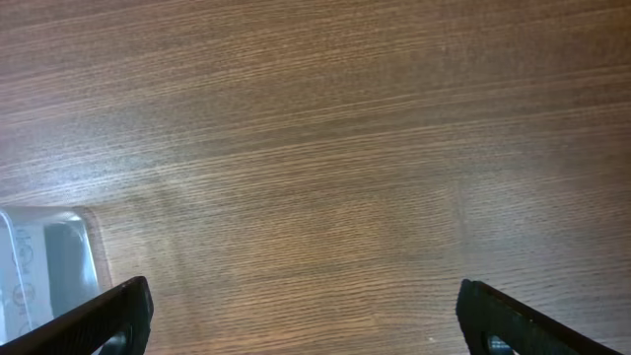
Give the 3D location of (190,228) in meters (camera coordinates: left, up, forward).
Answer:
(0.095, -0.041, 0.249)

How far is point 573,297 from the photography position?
237 millimetres

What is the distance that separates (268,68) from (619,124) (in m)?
0.275

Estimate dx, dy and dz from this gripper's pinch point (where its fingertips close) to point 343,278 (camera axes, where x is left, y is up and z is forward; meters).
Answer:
(-0.024, -0.043, 0.148)

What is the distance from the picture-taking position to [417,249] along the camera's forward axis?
0.796 ft

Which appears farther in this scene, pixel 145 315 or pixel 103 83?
pixel 103 83

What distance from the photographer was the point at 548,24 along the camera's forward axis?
0.822ft

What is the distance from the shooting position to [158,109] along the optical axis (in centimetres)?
25.6

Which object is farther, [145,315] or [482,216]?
[482,216]

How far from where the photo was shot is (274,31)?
25.7cm

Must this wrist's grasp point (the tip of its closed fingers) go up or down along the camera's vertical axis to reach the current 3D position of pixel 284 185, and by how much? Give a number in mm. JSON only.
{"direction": "up", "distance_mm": 27}

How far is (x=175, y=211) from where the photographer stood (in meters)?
0.250

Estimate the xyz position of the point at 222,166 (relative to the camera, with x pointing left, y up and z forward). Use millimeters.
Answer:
(71, 8, 251)

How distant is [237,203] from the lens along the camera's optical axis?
0.817 ft

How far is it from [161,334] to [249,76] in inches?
8.39

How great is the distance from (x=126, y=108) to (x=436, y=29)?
0.841ft

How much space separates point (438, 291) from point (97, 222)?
0.888ft

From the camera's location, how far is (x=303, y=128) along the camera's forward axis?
0.824 feet

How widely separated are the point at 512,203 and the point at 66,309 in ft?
1.162

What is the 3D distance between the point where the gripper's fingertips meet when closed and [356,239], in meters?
0.154

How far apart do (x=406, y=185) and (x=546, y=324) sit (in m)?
0.184

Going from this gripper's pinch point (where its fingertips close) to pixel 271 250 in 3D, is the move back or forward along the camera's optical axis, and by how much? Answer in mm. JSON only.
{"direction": "forward", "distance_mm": 151}

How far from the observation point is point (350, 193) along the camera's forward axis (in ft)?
0.810

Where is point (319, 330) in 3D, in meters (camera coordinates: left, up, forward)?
(-0.006, -0.117, 0.241)
